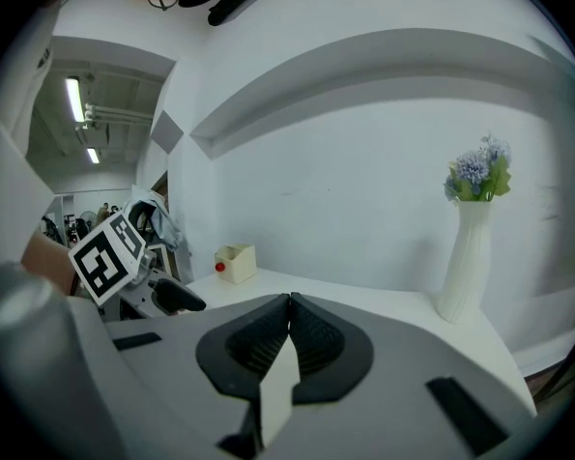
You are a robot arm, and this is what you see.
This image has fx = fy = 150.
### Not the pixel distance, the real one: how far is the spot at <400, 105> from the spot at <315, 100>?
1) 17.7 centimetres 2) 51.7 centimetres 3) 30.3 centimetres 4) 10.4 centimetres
3) 30.3 centimetres

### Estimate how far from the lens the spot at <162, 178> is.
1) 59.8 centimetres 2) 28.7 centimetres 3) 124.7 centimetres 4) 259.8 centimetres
3) 124.7 centimetres

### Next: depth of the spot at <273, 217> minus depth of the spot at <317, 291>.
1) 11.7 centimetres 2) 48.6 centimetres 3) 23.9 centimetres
3) 23.9 centimetres

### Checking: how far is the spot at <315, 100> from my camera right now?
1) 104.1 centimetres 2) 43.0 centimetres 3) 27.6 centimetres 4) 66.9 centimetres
2) 43.0 centimetres

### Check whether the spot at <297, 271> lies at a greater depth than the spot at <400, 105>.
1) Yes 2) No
1) Yes

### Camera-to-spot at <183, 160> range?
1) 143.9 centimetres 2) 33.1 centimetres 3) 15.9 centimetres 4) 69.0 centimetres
4) 69.0 centimetres

